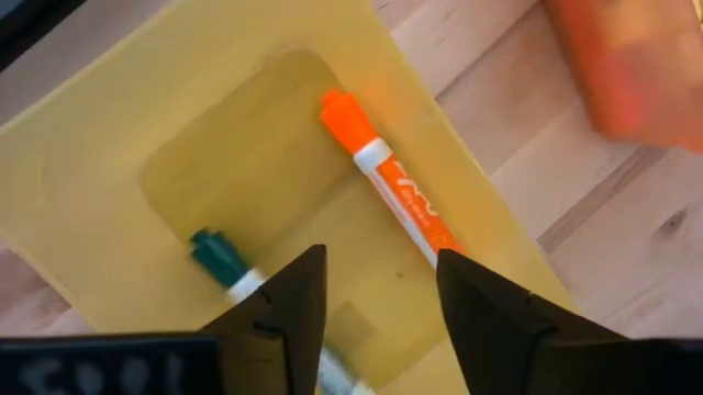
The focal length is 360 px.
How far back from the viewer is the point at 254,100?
170 mm

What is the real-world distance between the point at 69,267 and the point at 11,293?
0.095ft

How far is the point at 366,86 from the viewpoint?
17.4cm

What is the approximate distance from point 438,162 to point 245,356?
6.13 inches

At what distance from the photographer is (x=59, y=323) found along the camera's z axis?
171 mm

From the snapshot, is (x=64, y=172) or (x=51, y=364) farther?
(x=64, y=172)

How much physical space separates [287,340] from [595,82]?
0.19 metres

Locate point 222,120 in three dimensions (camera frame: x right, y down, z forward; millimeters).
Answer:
(-63, -38, 169)

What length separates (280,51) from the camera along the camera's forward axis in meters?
0.17

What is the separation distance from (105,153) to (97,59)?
4.2 cm

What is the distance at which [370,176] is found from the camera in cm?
15.7

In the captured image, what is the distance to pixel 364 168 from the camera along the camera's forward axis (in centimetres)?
15.7

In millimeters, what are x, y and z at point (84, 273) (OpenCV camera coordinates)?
(-131, 35, 170)

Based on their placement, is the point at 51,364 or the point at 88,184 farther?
the point at 88,184

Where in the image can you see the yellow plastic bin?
(99, 143)

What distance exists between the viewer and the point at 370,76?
0.17 meters

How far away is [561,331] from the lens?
0.06m

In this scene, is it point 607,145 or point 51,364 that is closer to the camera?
point 51,364
